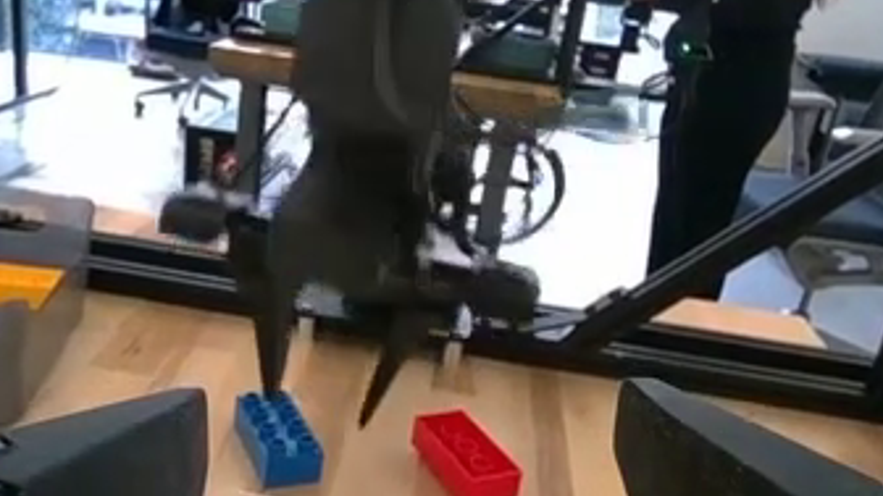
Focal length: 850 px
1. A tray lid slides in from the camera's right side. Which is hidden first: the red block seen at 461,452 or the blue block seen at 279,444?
The red block.
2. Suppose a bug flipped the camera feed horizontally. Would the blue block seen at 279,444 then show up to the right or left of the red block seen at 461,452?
Right.
